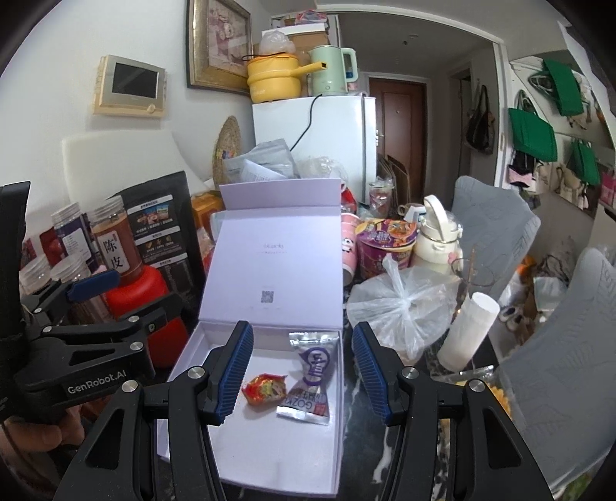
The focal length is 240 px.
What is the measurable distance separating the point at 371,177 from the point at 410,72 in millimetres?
3005

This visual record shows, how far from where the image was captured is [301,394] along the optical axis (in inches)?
10.17

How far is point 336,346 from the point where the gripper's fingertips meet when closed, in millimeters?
195

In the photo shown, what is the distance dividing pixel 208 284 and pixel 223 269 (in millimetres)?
36

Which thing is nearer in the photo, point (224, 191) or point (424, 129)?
point (224, 191)

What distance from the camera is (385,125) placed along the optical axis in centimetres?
307.5

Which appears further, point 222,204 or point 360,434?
point 222,204

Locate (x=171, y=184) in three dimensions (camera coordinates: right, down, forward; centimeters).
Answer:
(-21.5, -12.8, 33.1)

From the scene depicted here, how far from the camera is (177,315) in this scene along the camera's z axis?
0.148 metres

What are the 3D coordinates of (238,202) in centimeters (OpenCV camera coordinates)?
(-12.4, -11.7, 43.1)

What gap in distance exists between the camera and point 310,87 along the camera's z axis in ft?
2.705

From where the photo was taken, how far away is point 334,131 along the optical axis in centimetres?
82.8

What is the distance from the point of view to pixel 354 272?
0.484 meters

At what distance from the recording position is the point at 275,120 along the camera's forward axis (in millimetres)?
843

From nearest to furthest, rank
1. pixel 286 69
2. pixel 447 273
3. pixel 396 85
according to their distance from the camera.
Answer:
1. pixel 447 273
2. pixel 286 69
3. pixel 396 85

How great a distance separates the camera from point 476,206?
0.594 m

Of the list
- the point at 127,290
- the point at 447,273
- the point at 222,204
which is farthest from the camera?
the point at 222,204

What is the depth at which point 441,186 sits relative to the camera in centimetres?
280.9

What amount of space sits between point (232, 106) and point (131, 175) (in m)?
0.611

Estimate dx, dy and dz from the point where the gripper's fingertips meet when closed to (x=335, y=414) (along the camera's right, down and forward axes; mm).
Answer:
(41, 154, 126)

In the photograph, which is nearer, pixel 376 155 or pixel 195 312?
pixel 195 312

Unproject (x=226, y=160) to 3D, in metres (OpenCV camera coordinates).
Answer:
(-0.203, -0.275, 0.568)

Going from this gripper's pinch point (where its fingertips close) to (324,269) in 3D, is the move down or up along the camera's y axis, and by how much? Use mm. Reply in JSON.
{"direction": "up", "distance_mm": 26}

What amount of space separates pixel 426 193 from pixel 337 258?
3.693 m

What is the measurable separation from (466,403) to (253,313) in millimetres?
311

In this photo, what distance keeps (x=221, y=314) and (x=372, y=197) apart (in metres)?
0.596

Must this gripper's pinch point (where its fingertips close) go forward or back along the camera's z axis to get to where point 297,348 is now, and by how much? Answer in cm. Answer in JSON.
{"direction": "forward", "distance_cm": 16.7}
